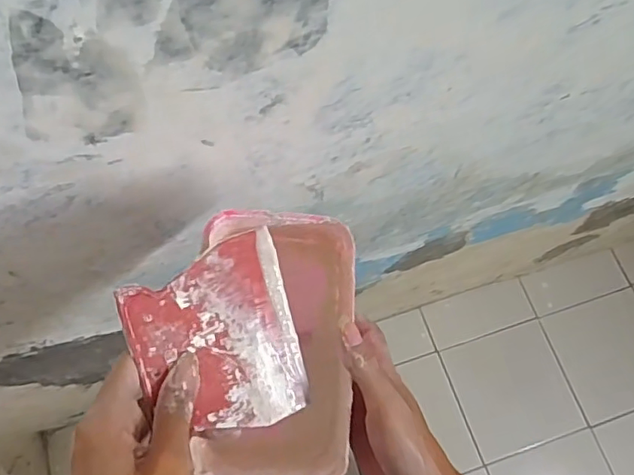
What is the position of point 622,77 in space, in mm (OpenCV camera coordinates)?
(306, -161, 573)

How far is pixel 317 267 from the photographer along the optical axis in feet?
1.493

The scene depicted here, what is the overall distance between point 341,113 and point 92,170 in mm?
196

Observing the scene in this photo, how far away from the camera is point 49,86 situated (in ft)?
1.037

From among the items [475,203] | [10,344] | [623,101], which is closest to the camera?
[623,101]

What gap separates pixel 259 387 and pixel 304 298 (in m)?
0.106

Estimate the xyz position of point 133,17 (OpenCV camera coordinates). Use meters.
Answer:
(-0.095, -0.114, 0.292)

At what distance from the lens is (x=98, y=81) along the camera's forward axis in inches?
12.85

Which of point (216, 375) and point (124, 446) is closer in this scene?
point (124, 446)

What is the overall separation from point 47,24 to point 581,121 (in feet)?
1.822

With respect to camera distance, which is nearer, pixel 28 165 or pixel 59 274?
pixel 28 165

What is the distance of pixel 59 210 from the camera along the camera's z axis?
17.31 inches

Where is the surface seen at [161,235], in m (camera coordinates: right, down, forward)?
(-0.153, -0.002, 0.552)

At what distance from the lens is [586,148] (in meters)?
0.737

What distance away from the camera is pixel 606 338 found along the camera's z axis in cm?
157.0

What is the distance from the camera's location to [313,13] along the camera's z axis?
0.338m

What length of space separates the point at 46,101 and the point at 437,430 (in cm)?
134.3

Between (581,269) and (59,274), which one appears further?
(581,269)

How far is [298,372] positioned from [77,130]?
8.48 inches

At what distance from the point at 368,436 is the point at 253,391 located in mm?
82

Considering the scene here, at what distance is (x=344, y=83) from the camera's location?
41.8 cm

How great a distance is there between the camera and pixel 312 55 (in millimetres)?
374

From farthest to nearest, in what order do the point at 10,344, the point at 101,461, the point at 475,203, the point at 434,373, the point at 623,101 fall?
the point at 434,373, the point at 475,203, the point at 10,344, the point at 623,101, the point at 101,461
